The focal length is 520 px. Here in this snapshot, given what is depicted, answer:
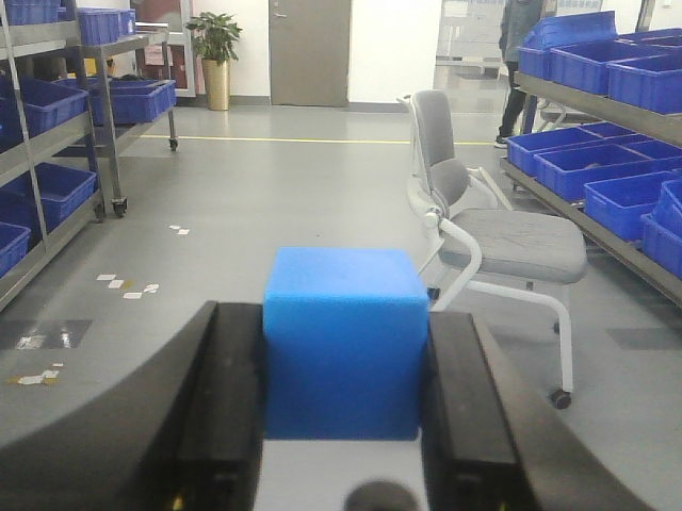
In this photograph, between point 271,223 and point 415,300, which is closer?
point 415,300

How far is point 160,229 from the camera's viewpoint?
262.7 centimetres

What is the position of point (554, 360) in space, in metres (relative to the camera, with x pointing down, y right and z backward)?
(0.422, 0.729, -1.745)

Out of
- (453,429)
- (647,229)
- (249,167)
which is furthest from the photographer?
(249,167)

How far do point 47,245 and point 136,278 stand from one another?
36.4 centimetres

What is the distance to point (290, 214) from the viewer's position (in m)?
2.847

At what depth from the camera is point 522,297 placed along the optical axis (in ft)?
4.828

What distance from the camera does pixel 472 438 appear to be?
0.076 m

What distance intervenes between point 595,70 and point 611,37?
1.816ft

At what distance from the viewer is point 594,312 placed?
79.84 inches

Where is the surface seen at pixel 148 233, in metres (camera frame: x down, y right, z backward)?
(0.009, -0.894, -2.583)

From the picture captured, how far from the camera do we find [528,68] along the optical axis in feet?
9.500

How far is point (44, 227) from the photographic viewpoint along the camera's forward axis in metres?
2.079

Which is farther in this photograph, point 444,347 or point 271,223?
point 271,223

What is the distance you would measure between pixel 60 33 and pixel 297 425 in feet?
8.435

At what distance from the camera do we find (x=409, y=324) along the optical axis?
0.099 meters

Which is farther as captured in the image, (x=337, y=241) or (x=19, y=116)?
(x=337, y=241)

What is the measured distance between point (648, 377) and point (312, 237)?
1.476m

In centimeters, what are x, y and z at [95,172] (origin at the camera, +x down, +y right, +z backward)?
(-28.4, -113.9, -255.7)

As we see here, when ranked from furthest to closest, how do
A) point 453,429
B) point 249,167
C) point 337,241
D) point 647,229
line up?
point 249,167 > point 337,241 > point 647,229 > point 453,429

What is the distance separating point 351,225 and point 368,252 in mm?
2620

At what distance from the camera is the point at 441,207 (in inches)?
58.59

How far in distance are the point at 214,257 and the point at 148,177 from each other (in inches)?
50.23
